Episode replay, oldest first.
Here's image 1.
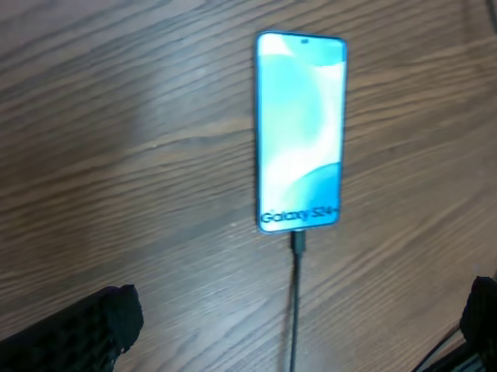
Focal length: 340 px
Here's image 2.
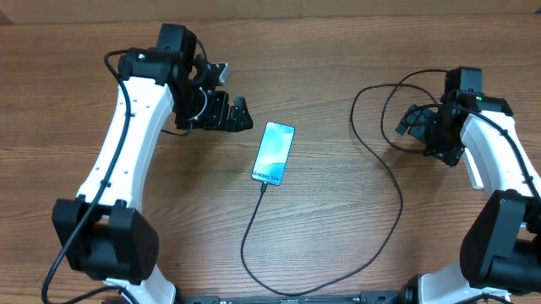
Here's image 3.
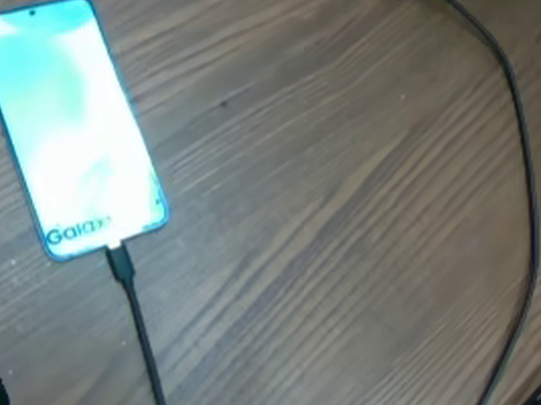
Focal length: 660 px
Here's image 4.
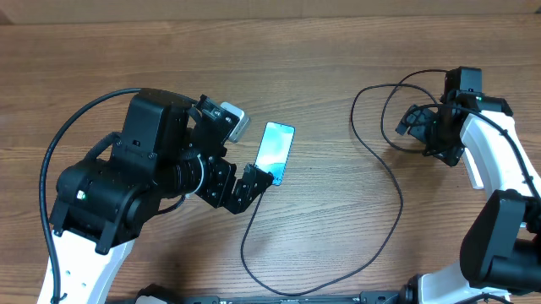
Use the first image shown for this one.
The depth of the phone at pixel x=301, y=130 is 10.7 inches.
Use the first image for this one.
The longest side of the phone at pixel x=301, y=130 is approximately 6.2 inches.
